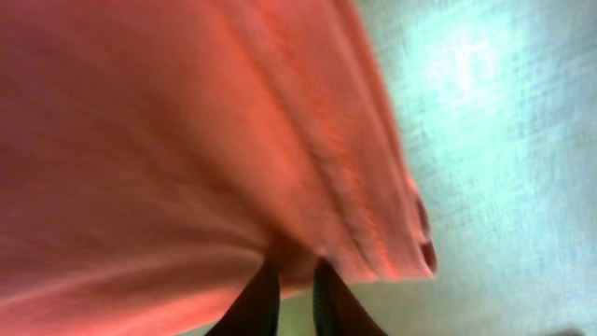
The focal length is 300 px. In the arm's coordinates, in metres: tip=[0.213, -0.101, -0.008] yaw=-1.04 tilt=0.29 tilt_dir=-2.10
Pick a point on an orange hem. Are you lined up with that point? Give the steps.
Orange hem: pixel (354, 205)
Where the gripper would land: (293, 269)
Offset right in the image: about 0.016 m
Offset up in the image: about 0.027 m
Image right, in the arm's axes = (cos(yaw), sin(yaw)) = (cos(-1.04), sin(-1.04)) = (0.506, -0.862)
Image up, in the arm's axes = (-sin(yaw), cos(yaw)) = (0.862, 0.506)
Move = offset right * image right + offset up * image up = 0.016 * (0.506, -0.862) + 0.027 * (0.862, 0.506) = (0.031, 0.000) m
New position = tip + move = (0.213, -0.101) + (0.031, 0.000) = (0.244, -0.101) m
Distance to move = sqrt(0.031^2 + 0.000^2) = 0.031 m
Lined up (within 0.02 m)? 0.031 >= 0.02, so no
